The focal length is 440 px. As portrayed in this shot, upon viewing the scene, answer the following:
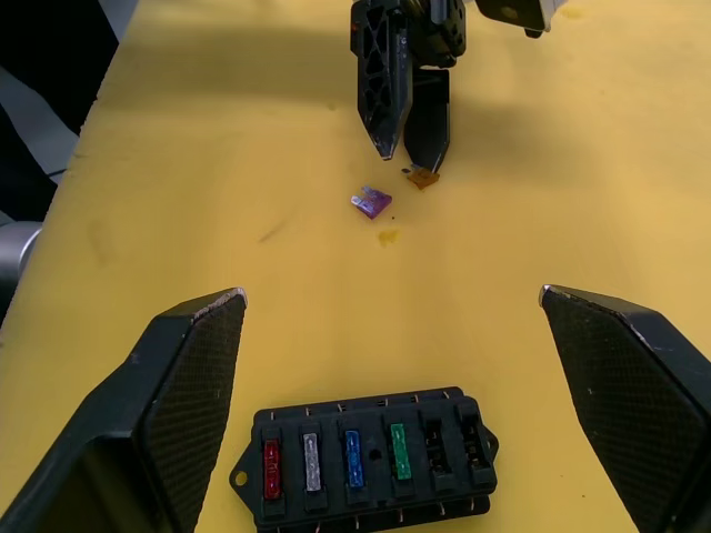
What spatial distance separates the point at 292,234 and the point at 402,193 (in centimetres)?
7.0

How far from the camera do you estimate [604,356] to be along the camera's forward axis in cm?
7.8

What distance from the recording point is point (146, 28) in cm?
30.5

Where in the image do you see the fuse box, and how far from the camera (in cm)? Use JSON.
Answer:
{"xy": [373, 466], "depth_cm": 15.9}

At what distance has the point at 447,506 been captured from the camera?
16.6 cm

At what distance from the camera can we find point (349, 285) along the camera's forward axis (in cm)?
22.2

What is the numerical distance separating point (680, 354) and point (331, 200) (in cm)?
19.9

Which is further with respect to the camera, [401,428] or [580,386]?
[401,428]

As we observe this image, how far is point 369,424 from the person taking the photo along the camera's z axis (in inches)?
6.56

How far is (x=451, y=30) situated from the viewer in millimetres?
233

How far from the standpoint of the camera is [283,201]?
0.243 metres

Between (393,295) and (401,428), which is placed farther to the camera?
(393,295)

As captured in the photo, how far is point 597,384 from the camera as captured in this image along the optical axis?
3.21 inches

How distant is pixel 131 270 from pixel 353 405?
0.130m

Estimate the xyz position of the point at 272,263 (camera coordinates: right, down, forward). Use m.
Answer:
(-0.045, -0.001, 0.224)

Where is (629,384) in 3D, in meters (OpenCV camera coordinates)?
(0.045, 0.020, 0.071)

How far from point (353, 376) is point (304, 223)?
8.8 centimetres

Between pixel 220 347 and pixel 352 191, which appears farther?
pixel 352 191
